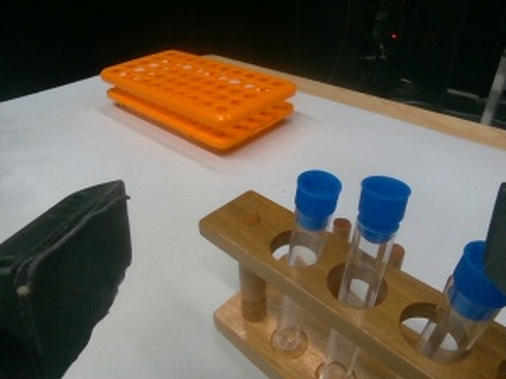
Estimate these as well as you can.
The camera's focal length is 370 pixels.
Check the length of the blue cap at (x=385, y=190). Use cm. 2.3cm
ok so the blue cap at (x=385, y=190) and the wooden peg rack, which one is further away from the camera in this shot the wooden peg rack
For my lab report, what is the width of the blue cap at (x=385, y=190)? Use cm. 1.5cm
Measure the wooden peg rack at (x=247, y=225) to the blue cap at (x=385, y=190), straight line. Use cm. 6.7cm
